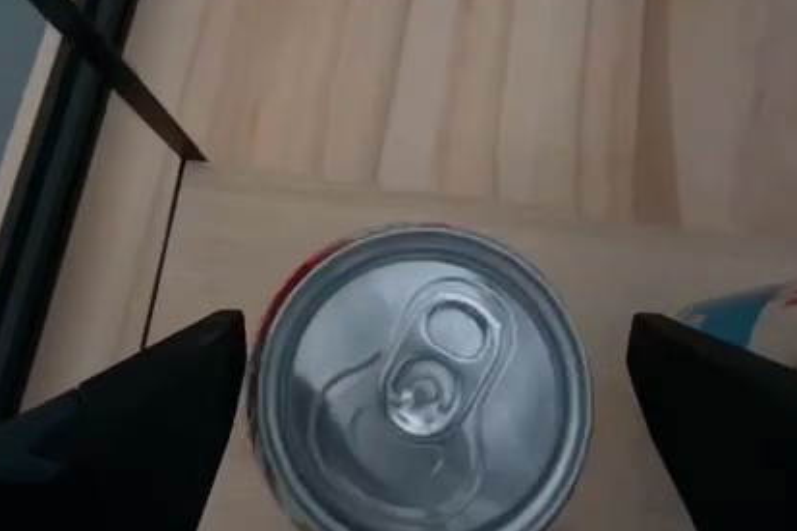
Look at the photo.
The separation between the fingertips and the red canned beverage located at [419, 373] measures 0.009 meters.
